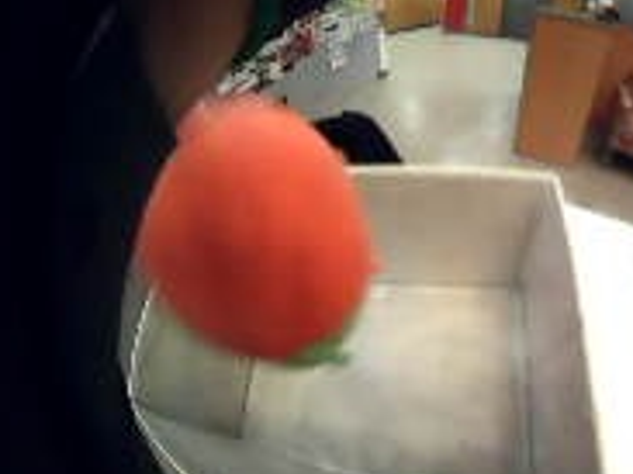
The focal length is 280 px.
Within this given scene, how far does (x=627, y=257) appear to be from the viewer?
0.255 meters

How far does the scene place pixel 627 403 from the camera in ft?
0.507

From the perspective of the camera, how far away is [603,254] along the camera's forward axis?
287mm

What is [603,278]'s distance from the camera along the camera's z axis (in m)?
0.265
